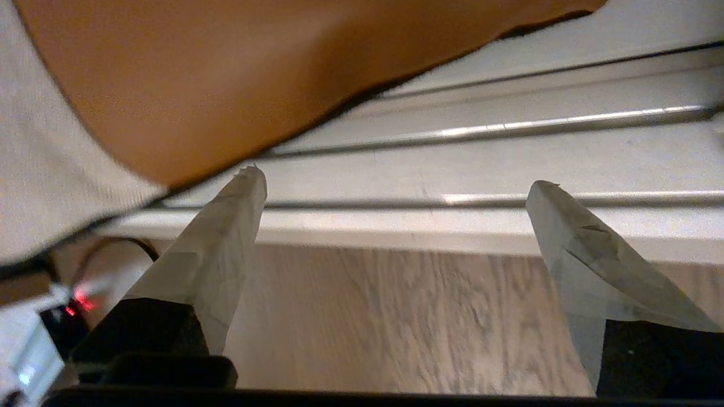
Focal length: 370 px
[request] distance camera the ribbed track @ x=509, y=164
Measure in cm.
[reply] Approximately 19.8 cm.
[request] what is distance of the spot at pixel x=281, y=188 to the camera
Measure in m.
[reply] The camera is 0.279 m from the spot at pixel x=281, y=188.
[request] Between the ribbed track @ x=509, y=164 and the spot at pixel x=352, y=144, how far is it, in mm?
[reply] Roughly 100 mm in a straight line.
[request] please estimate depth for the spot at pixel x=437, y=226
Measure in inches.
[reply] It's roughly 9.0 in from the lens.
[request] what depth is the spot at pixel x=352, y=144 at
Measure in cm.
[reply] It's about 24.2 cm away.
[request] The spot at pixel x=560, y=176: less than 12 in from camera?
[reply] yes
